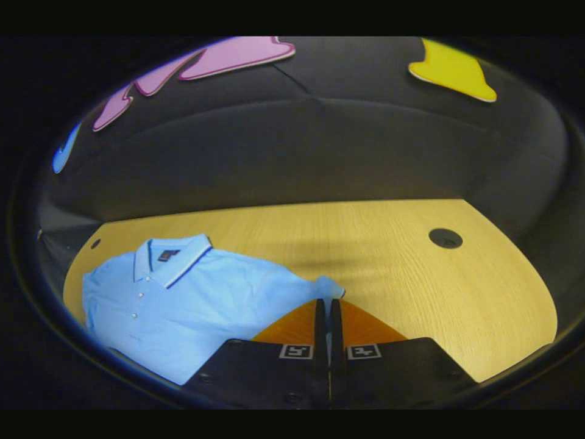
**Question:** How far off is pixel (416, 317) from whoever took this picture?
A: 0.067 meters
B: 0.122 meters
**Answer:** B

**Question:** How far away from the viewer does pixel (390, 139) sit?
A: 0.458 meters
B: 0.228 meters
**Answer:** B

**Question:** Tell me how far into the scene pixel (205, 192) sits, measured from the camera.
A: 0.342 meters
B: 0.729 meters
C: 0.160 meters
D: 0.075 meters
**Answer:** A

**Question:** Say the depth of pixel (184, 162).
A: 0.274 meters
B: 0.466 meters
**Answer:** A

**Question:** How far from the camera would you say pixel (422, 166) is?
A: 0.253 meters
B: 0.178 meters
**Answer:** A

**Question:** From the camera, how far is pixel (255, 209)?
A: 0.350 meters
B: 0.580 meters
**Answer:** A

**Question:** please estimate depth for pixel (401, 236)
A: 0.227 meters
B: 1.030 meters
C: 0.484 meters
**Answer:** A

